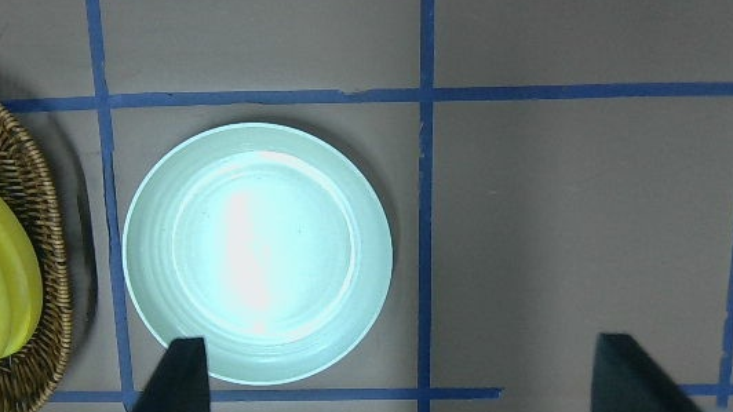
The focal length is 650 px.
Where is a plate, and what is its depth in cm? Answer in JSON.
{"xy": [256, 250], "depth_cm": 48.7}
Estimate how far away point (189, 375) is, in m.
0.128
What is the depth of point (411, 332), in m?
0.506
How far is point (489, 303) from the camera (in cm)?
50.0
